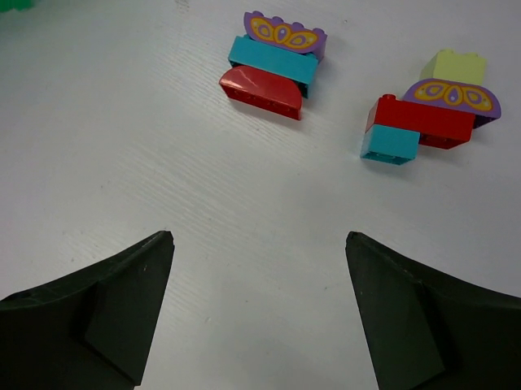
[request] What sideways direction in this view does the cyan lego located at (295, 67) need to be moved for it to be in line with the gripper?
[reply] left
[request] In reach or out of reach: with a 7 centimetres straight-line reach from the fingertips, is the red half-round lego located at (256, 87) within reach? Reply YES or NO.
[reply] NO
